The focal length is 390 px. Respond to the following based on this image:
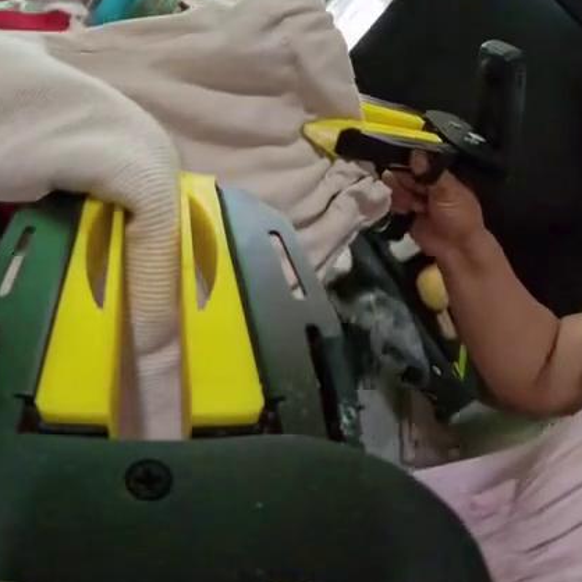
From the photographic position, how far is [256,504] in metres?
0.055

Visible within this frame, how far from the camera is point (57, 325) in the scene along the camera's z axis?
0.070 meters

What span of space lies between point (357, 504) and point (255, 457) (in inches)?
0.69

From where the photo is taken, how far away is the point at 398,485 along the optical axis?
6.2cm

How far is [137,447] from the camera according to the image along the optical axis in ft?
0.179

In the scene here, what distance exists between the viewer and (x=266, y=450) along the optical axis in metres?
0.061

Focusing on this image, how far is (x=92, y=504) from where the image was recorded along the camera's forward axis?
4.7 centimetres

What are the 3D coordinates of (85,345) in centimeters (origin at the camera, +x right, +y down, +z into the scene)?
(-3.8, 1.2, 7.0)

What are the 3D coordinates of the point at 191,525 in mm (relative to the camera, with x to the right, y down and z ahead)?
(-11, 33, 50)

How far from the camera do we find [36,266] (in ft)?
0.247

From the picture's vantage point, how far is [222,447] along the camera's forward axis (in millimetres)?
59

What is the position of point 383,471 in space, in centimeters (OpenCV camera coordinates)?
(1.6, 2.9, 6.4)

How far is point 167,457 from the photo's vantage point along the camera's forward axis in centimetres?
5.6
